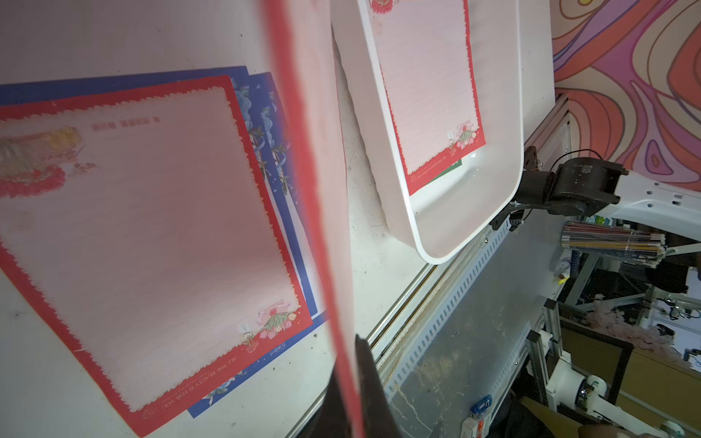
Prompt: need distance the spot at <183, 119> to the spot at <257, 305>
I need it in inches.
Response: approximately 6.7 in

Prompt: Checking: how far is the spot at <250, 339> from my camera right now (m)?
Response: approximately 0.250 m

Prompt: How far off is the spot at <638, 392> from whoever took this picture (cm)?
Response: approximately 146.2 cm

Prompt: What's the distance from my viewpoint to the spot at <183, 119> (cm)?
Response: approximately 19.1 cm

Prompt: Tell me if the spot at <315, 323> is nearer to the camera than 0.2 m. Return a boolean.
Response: false

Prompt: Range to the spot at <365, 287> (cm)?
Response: approximately 32.9 cm

